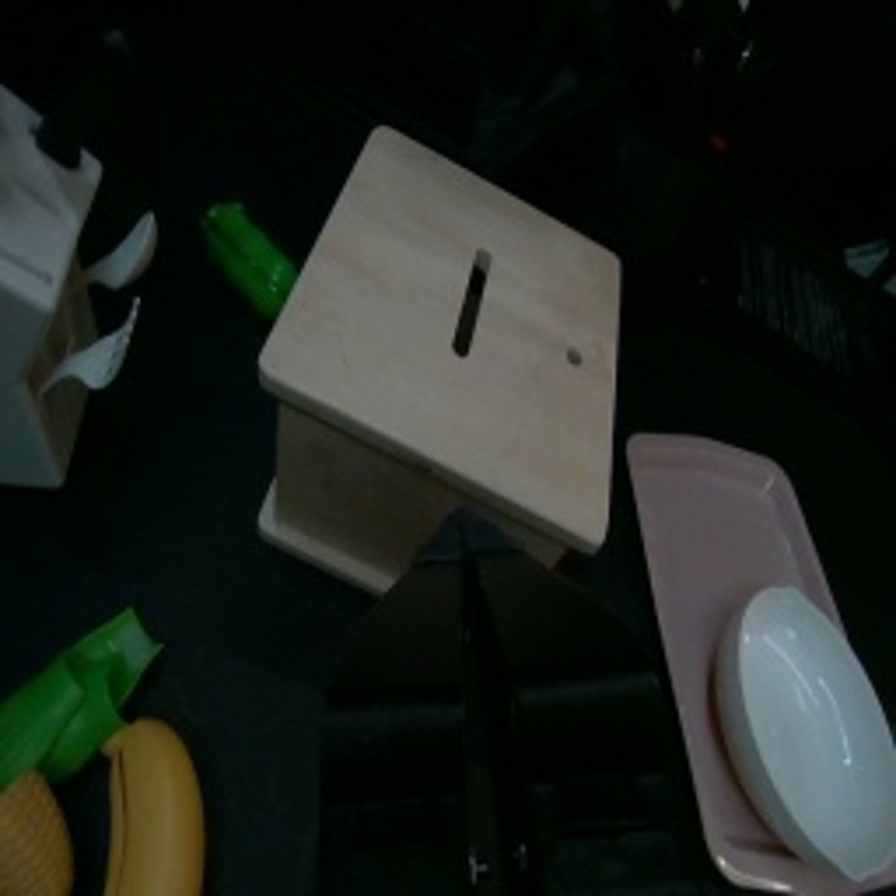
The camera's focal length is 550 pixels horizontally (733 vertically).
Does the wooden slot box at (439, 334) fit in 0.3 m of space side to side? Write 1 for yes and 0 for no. 1
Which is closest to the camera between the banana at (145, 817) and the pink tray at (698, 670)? banana
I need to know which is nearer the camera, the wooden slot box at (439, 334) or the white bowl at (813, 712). wooden slot box
